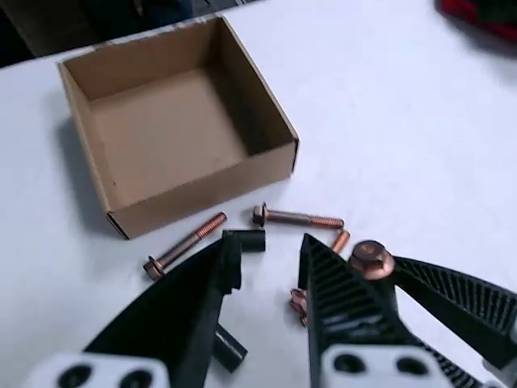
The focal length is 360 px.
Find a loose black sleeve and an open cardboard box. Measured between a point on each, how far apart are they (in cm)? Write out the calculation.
Loose black sleeve: pixel (246, 240), depth ≈ 29.3 cm
Open cardboard box: pixel (202, 195), depth ≈ 30.5 cm
Difference across the image ≈ 5.2 cm
Depth difference = 30.5 - 29.3 = 1.2 cm
Straight-line distance = √(difference across the image² + depth difference²) = √(5.2² + 1.2²) = 5.3 cm
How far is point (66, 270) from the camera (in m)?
0.288
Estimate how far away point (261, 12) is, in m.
0.458
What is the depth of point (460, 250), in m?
0.302
